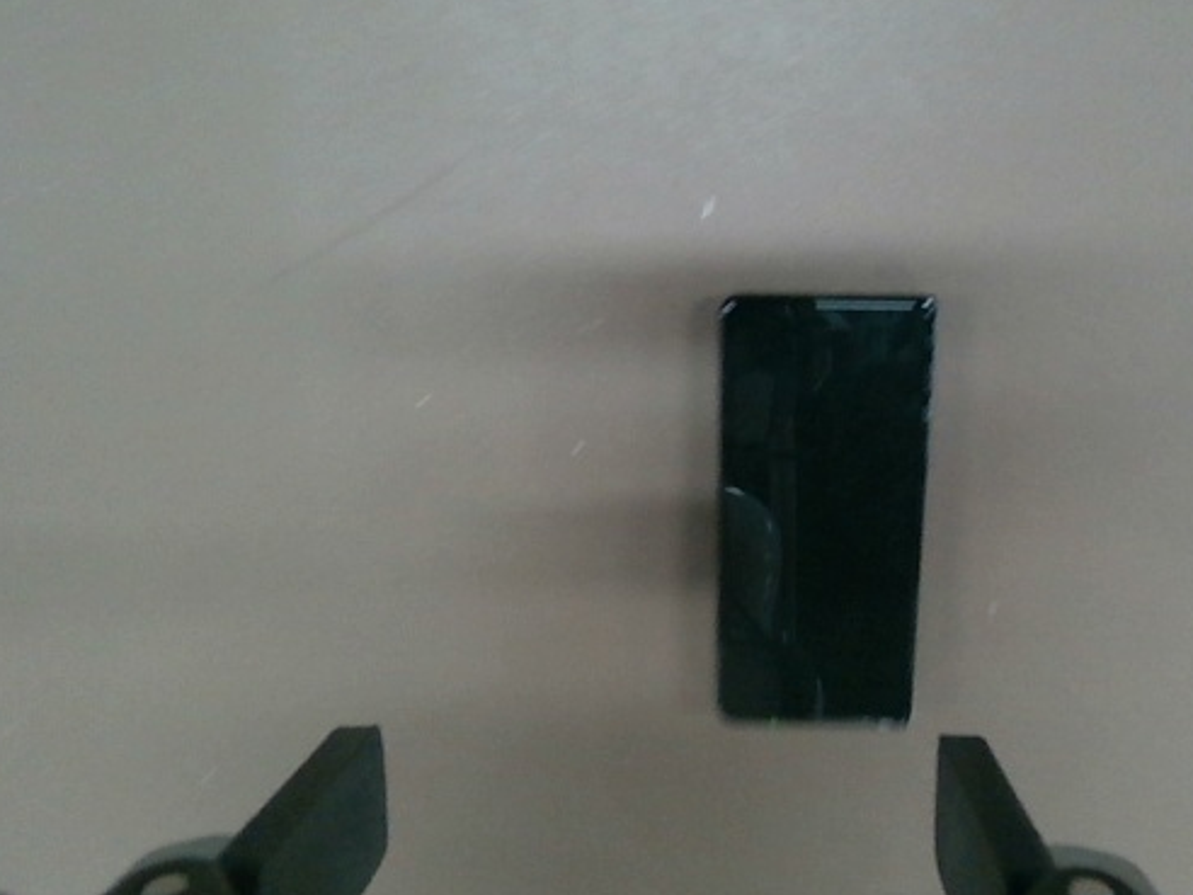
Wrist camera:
Edge to edge, the phone spans 6.9 centimetres.
In the real world, the longest dimension of the phone is about 15.5 centimetres.
The phone appears at a camera distance of 31.3 centimetres.
